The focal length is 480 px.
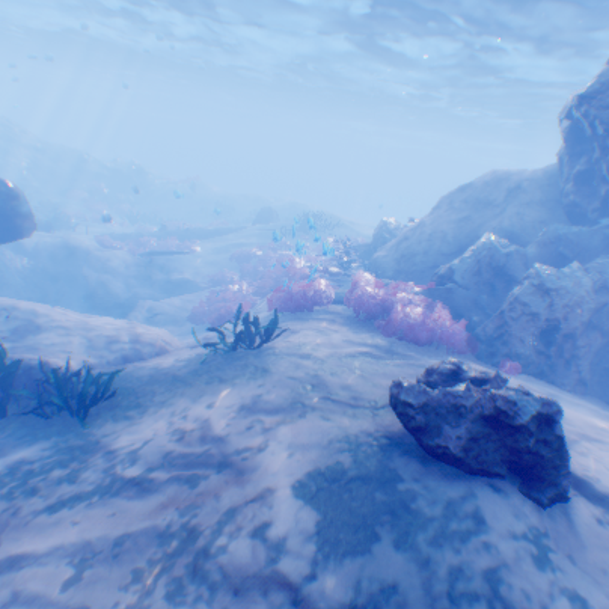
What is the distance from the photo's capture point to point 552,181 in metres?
13.5

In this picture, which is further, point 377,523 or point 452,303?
point 452,303

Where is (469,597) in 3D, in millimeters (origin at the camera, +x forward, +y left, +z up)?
(4352, -1480, -2606)

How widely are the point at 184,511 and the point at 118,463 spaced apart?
1397 mm

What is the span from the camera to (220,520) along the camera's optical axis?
16.7 feet

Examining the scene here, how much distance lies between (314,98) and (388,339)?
140 feet

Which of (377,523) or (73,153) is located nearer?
(377,523)

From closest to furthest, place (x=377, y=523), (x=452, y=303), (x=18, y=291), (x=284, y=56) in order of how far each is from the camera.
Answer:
1. (x=377, y=523)
2. (x=452, y=303)
3. (x=18, y=291)
4. (x=284, y=56)

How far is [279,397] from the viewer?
22.5ft

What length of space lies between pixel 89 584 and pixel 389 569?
2824 mm

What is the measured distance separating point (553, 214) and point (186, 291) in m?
15.2

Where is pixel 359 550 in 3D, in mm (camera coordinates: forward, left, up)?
(4645, -530, -2322)

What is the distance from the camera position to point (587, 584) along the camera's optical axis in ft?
14.9

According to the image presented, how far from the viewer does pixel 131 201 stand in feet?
122

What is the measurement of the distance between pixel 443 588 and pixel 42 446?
558 centimetres

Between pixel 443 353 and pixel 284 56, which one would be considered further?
pixel 284 56

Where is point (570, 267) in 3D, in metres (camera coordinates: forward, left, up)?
(10.34, -5.87, 0.83)

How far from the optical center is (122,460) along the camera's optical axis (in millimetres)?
6236

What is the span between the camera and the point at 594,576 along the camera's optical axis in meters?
4.61

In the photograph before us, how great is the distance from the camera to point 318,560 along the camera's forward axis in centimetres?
463

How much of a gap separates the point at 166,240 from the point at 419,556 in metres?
23.6

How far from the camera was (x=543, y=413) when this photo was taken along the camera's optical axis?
5.23 m

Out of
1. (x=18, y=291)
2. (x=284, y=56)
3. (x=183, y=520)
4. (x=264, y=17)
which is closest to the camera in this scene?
(x=183, y=520)
